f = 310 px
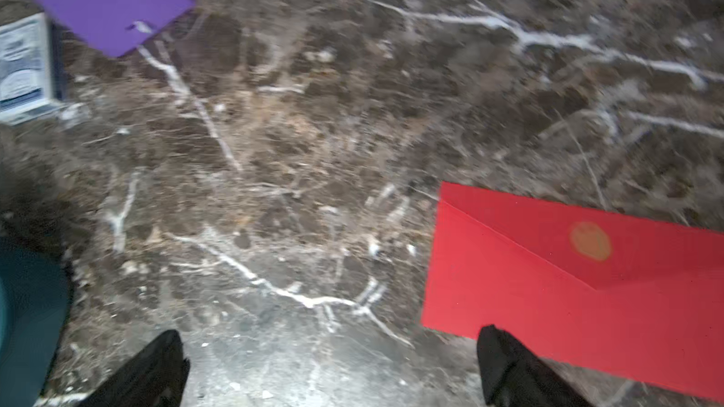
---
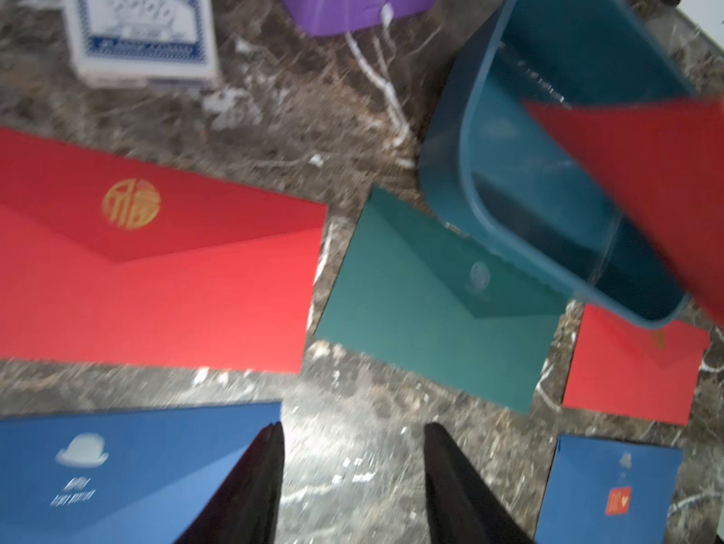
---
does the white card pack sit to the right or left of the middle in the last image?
left
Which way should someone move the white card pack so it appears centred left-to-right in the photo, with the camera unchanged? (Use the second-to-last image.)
right
